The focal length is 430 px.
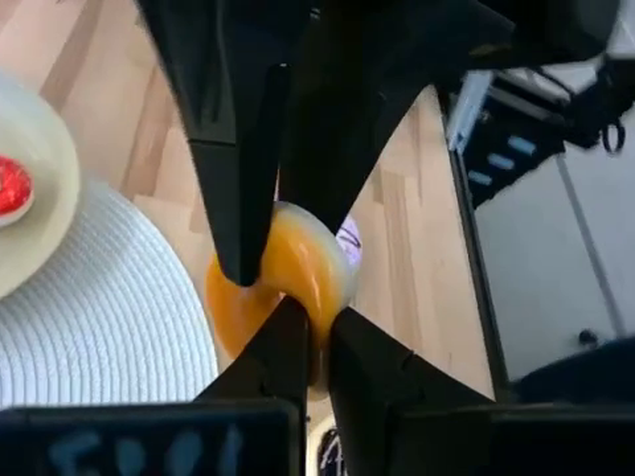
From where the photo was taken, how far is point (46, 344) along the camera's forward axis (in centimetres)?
23.8

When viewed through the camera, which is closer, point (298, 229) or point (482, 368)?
point (298, 229)

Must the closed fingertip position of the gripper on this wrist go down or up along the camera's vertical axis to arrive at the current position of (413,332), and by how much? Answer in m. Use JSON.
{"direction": "down", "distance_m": 0.059}

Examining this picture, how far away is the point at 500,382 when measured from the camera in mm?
376

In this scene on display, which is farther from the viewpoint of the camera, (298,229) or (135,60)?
(135,60)

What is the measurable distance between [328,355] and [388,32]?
0.247ft

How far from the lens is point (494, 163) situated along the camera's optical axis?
665mm

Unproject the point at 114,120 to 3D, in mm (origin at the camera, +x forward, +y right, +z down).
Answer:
(332, -164, -94)

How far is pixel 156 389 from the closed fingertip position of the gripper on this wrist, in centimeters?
19.0

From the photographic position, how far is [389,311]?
1.197 ft

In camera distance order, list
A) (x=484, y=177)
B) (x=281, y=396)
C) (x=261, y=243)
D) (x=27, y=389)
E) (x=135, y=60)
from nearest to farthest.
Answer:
(x=281, y=396) < (x=261, y=243) < (x=27, y=389) < (x=135, y=60) < (x=484, y=177)

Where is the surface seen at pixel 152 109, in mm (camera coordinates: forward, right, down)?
(356, -141, -110)

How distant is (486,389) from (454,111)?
32.3 cm

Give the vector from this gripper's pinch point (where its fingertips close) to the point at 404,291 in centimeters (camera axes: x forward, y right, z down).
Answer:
(27.3, 7.4, 2.7)

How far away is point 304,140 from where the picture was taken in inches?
4.60

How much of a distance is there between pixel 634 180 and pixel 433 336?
2.438 meters

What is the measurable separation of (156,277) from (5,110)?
0.520ft

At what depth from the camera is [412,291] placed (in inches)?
15.22

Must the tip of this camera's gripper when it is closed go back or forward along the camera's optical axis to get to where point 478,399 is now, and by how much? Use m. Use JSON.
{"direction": "back", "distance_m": 0.046}

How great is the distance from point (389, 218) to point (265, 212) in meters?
0.326

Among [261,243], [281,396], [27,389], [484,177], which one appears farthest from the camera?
[484,177]

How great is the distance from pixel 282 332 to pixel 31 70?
14.07 inches

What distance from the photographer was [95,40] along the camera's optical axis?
365 mm

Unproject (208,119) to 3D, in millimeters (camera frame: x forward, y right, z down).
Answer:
(89, -23, -25)

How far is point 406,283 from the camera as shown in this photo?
0.389m

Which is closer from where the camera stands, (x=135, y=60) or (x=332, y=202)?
(x=332, y=202)

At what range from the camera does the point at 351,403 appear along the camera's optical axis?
0.078 metres
